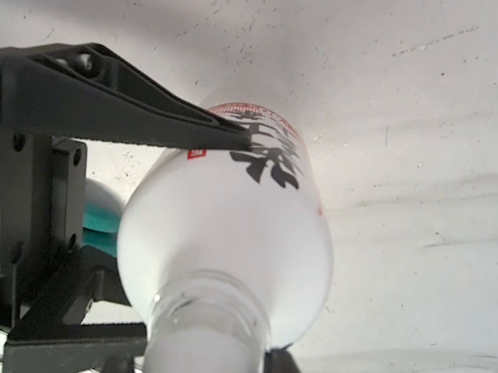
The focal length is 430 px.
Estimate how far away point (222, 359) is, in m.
0.088
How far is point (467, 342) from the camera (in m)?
0.325
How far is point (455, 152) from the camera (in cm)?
30.1
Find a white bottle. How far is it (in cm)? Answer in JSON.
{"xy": [225, 250], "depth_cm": 12.4}
